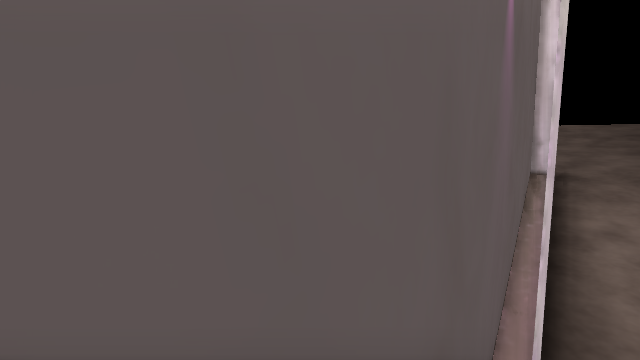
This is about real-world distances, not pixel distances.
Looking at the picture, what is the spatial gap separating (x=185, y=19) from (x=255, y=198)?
69 millimetres

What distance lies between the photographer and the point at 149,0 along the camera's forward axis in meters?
0.099

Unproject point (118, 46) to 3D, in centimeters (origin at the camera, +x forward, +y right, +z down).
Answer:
(9.2, -5.5, -3.7)

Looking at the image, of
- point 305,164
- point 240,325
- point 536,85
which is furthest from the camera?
point 536,85

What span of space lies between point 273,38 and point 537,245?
1.805m

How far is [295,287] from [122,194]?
9.7cm

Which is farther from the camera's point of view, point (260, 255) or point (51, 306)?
point (260, 255)

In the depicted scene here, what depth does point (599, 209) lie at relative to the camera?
1.829m

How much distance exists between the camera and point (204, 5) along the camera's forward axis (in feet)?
0.374

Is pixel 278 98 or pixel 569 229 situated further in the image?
pixel 569 229

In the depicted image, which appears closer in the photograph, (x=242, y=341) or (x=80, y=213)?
(x=80, y=213)

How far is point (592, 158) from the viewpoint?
2611 mm

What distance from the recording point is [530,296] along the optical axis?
1.260 metres

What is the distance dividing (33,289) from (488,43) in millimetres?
680

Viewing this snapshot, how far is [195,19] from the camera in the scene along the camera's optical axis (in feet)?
0.366

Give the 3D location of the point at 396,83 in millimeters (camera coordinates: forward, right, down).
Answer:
(257, 58, -74)

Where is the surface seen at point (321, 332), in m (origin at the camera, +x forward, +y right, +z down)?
(0.191, 0.001, 0.086)

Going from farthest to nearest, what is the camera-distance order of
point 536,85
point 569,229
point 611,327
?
1. point 536,85
2. point 569,229
3. point 611,327

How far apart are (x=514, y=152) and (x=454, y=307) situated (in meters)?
0.895

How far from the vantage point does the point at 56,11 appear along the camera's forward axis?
0.264 feet

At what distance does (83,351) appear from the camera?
0.090 meters

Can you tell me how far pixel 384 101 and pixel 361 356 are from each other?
7.14 inches

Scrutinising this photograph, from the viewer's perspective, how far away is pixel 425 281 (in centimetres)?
35.9
